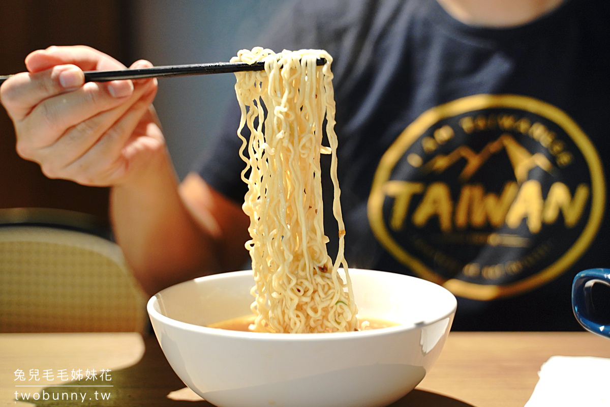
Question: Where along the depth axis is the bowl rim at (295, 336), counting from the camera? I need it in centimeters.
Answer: 31.9

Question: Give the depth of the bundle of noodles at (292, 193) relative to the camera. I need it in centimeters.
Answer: 41.1

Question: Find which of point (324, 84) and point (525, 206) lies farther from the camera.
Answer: point (525, 206)

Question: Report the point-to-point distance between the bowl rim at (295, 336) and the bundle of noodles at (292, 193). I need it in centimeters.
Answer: 11.8

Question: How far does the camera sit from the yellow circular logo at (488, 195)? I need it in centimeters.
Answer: 60.0

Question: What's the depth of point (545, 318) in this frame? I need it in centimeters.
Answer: 63.1

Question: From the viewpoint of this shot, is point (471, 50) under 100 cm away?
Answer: yep

